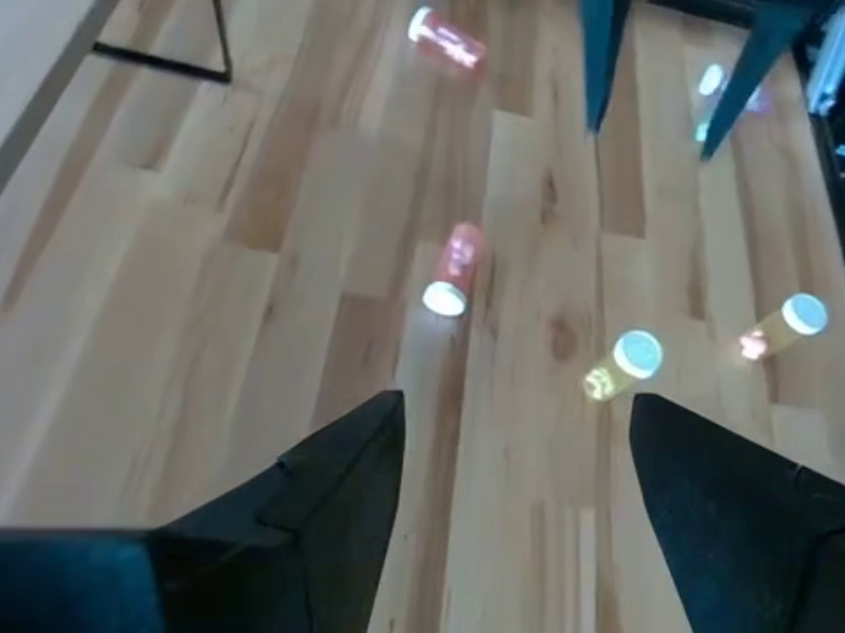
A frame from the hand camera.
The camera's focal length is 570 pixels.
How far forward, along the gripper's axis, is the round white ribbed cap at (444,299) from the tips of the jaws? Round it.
25 centimeters
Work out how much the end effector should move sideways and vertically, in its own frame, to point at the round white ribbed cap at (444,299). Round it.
left by 3 centimeters, then down by 6 centimeters
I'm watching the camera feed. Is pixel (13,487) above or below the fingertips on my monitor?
below
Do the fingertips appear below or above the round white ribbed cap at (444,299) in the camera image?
below
